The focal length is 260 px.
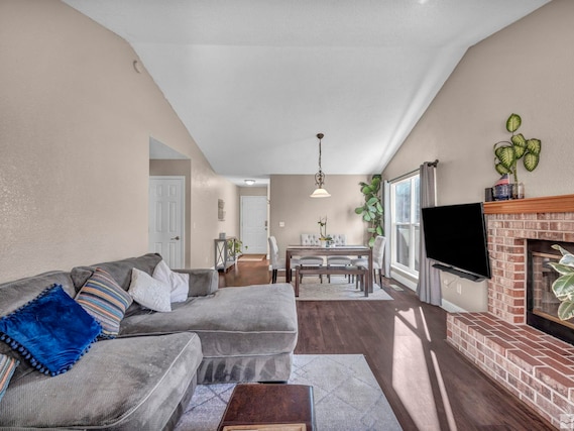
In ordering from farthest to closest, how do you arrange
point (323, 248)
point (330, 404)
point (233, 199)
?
point (233, 199), point (323, 248), point (330, 404)

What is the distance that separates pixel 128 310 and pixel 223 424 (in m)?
1.52

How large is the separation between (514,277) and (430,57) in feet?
8.42

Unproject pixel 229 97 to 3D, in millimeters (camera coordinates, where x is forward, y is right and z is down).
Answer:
(3813, -815, -1703)

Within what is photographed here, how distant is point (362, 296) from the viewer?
160 inches

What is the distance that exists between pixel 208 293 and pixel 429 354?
84.7 inches

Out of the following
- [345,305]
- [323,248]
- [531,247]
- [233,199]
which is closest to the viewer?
[531,247]

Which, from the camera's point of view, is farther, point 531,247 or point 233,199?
point 233,199

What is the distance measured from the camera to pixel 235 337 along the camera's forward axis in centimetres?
185

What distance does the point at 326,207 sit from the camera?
628cm

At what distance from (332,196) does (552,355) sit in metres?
4.81

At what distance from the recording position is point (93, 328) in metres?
1.64

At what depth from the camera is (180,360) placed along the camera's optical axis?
1.50 meters

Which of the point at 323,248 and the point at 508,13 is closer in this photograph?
the point at 508,13

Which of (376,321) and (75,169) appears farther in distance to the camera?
(376,321)

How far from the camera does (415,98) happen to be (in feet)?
12.0

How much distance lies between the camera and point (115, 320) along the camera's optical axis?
189 centimetres

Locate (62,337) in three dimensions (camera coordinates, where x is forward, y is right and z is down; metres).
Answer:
(1.45, -1.19, 0.65)

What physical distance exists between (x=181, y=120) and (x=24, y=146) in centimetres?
259

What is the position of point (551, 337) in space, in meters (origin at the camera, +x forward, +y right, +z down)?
(1.97, 2.09, 0.97)

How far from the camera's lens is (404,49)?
2.96m

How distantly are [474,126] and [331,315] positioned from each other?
2790 mm

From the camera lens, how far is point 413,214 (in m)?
4.71
